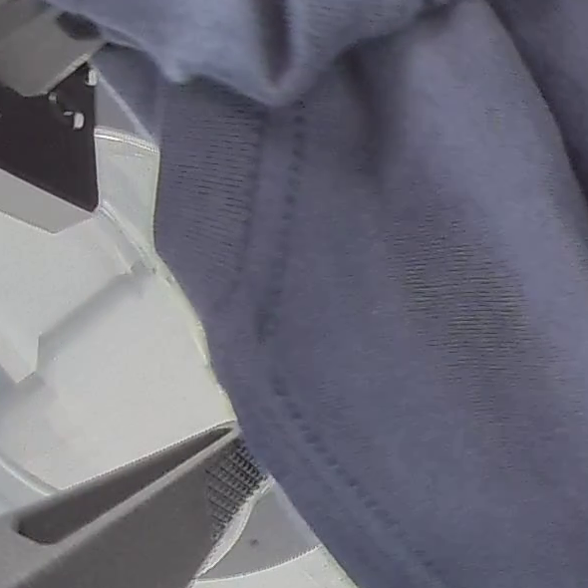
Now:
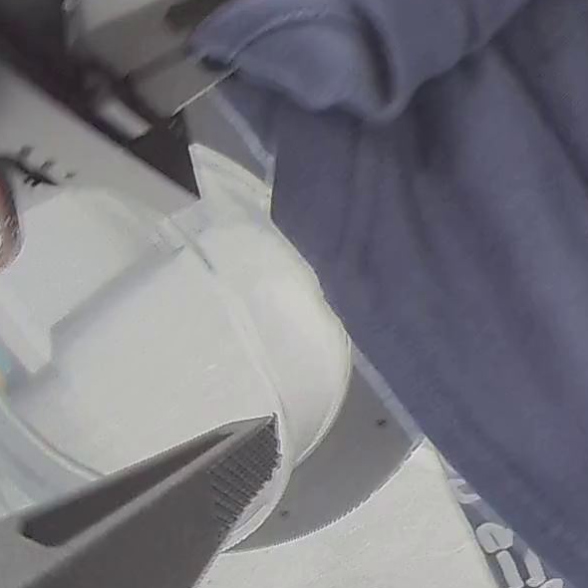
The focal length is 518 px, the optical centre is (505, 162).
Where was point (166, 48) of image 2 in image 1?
moved
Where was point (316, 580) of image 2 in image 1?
out of view
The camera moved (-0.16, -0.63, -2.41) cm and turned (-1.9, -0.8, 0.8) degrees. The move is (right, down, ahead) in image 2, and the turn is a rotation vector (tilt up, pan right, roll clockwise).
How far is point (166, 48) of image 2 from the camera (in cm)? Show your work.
In image 1: it moved, so can't triangulate
Depth by eye ≈ 10.2 cm
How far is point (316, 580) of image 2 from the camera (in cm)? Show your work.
In image 1: out of view, so can't triangulate
Depth by eye ≈ 56.5 cm
